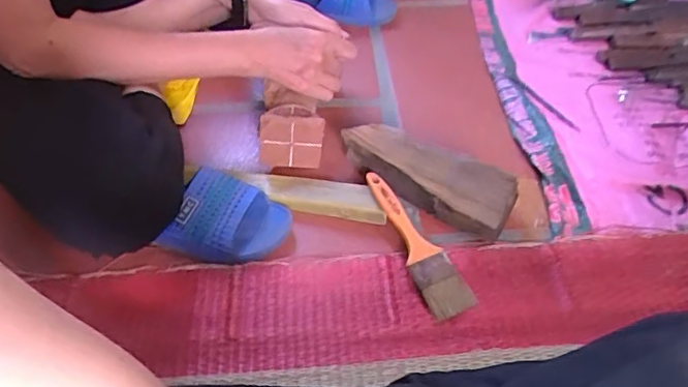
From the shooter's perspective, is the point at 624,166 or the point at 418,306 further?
the point at 624,166

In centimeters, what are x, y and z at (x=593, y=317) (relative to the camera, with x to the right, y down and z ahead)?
(23.7, 11.7, 55.2)

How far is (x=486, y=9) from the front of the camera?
912 millimetres

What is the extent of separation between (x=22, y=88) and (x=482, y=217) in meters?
0.503

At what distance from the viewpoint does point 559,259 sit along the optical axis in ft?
1.945

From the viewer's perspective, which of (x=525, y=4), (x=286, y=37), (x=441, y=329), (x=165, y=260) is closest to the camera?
(x=441, y=329)

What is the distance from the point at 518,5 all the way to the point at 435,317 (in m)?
0.590

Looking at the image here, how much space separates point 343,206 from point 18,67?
36.4 cm

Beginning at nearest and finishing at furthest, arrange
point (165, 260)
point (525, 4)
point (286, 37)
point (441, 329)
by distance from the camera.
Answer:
point (441, 329), point (165, 260), point (286, 37), point (525, 4)

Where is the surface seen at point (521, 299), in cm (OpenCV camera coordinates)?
(17.1, 10.2, 56.2)

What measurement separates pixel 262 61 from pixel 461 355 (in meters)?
0.386

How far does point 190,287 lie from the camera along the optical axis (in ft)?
1.912

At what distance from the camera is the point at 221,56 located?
25.28 inches

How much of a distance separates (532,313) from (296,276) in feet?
0.762

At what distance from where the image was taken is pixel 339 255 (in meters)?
0.614

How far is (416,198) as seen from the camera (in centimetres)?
63.7

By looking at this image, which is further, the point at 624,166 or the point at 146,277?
the point at 624,166

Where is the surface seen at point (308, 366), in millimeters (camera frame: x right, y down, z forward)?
(-32, 157, 527)

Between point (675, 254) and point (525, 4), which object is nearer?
point (675, 254)

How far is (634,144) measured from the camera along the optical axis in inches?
27.04

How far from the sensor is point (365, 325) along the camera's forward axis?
0.554 meters

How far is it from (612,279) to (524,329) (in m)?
0.108

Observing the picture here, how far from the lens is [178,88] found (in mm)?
771
